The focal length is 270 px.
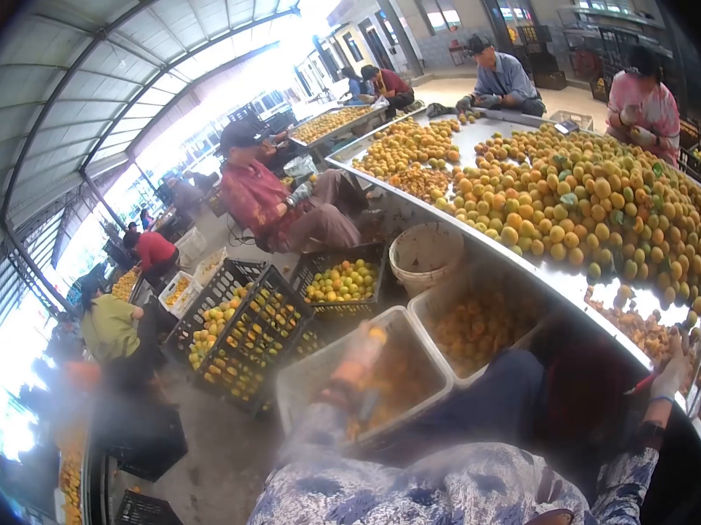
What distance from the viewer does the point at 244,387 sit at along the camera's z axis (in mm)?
765

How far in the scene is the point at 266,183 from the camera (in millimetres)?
1276

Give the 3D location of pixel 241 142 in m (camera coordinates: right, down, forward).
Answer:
(-0.518, -0.577, 1.119)

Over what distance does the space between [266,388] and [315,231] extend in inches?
29.07

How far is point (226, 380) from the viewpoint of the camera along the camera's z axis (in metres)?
0.720

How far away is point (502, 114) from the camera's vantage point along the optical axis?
1.371m

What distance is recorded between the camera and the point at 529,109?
132.8 cm

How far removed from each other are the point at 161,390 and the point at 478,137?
237.1cm

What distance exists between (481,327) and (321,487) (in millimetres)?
785

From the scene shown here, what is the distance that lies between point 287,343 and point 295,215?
27.81 inches

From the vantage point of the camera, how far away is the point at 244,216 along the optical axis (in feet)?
3.915

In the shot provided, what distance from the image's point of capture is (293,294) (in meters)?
0.940

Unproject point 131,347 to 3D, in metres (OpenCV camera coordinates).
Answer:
(-1.272, 0.481, 1.118)

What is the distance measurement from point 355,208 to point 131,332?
1.644m

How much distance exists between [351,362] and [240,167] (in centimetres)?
109.4

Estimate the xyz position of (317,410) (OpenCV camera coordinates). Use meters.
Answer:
(-0.049, 0.223, 0.360)

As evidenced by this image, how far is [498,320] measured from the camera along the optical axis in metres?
0.820

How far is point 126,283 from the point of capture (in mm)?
2274
